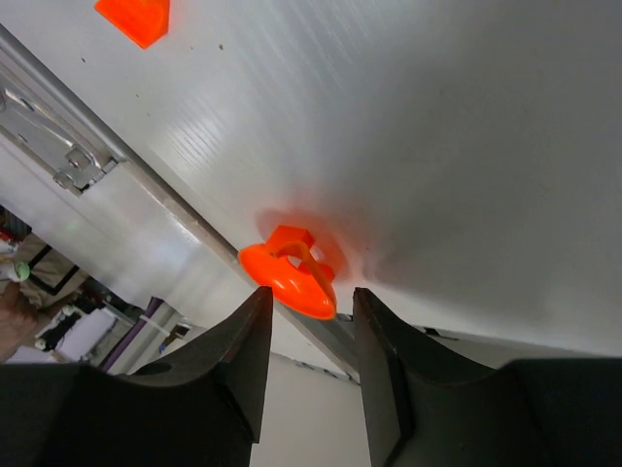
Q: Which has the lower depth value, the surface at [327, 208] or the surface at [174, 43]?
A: The surface at [174, 43].
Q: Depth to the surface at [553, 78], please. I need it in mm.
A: 63 mm.
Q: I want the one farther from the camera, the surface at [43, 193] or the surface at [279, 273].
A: The surface at [43, 193].
